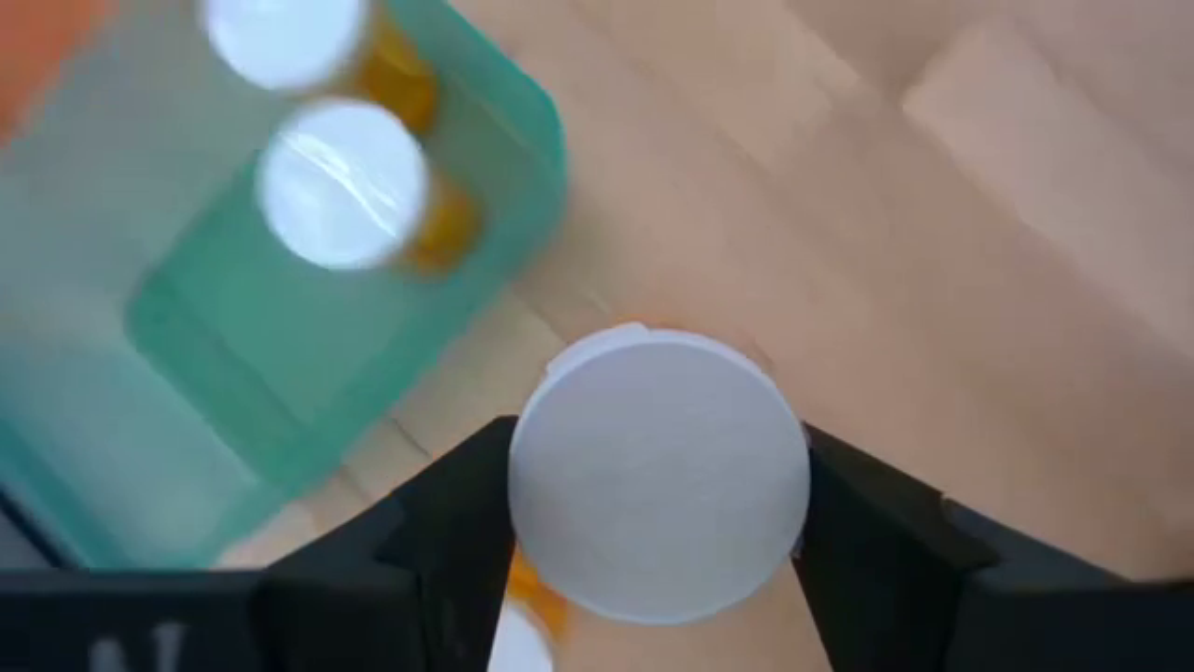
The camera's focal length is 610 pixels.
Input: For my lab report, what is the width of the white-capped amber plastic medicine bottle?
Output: 44 mm.
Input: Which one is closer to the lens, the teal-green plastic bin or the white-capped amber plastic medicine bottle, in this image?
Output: The white-capped amber plastic medicine bottle.
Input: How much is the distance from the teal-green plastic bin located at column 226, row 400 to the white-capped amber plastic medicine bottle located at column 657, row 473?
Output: 217 mm.
